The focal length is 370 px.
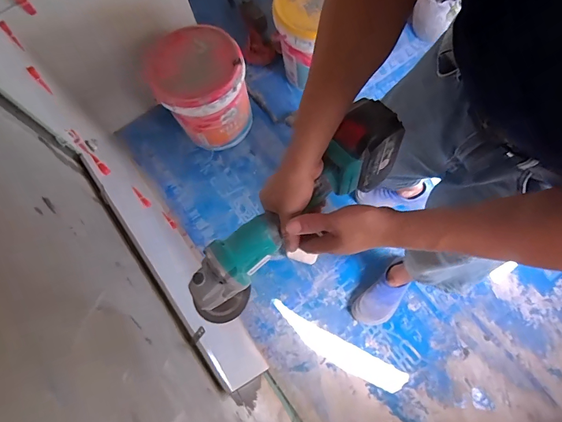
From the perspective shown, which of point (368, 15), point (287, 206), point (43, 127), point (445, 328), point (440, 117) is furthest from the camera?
point (445, 328)

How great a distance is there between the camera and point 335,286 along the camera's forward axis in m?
1.252

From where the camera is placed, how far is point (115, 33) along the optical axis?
1202 millimetres

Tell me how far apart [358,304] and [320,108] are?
90.6 cm

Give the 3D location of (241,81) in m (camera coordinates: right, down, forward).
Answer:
(-0.127, -0.419, 1.195)

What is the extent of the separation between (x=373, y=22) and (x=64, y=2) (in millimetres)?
990

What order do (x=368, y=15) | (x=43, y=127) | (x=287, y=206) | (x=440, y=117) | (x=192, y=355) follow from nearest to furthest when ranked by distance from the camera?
(x=368, y=15) < (x=287, y=206) < (x=440, y=117) < (x=192, y=355) < (x=43, y=127)

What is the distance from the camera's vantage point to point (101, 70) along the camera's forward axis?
127.1 cm

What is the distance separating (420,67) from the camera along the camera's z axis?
648mm

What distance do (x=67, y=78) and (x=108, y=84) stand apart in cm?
14.3

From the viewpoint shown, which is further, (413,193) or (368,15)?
(413,193)

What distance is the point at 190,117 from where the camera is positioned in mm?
1236

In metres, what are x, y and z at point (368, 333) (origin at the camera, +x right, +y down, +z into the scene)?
(0.290, 0.406, 1.202)

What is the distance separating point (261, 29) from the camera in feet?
5.003

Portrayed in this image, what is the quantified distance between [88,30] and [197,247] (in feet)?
2.505

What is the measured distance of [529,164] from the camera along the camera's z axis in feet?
1.536

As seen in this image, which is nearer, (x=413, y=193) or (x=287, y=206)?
(x=287, y=206)

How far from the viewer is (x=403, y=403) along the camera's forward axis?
43.96 inches

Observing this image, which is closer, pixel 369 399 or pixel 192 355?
pixel 192 355

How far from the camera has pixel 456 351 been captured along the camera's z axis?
1.153 metres

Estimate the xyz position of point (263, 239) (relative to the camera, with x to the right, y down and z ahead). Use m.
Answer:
(-0.023, 0.039, 0.498)

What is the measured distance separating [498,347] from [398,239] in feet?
3.266

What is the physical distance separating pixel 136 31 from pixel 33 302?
1.148 metres
